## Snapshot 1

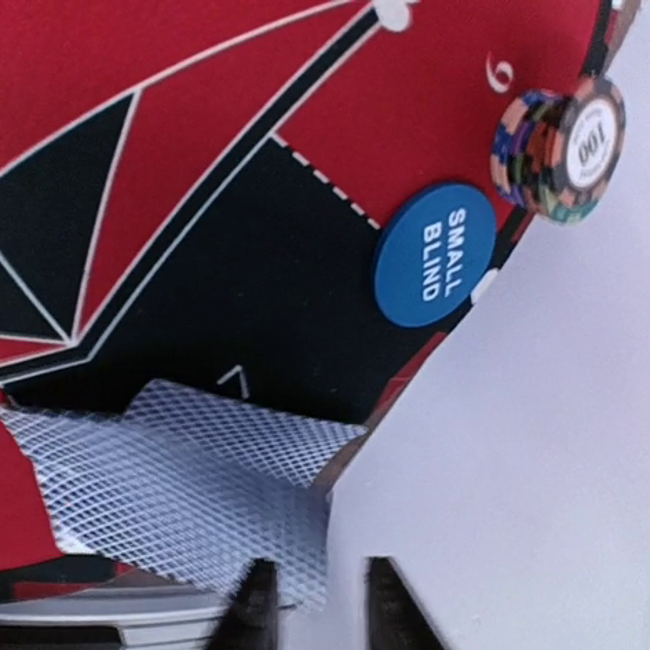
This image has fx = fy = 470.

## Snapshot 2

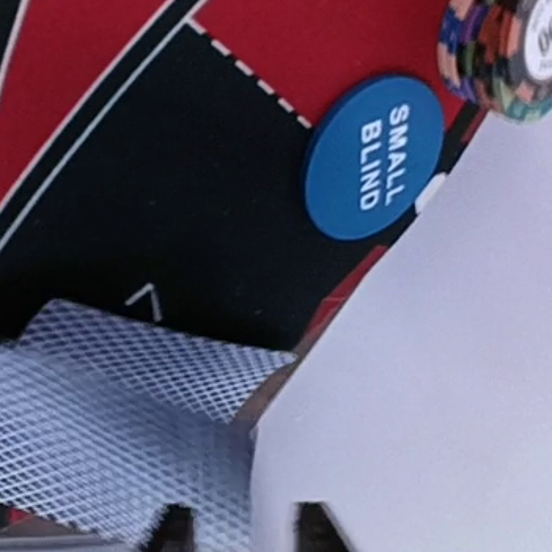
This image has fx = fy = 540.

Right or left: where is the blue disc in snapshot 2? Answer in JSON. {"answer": "right"}
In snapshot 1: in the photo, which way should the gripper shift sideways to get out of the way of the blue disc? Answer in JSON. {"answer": "left"}
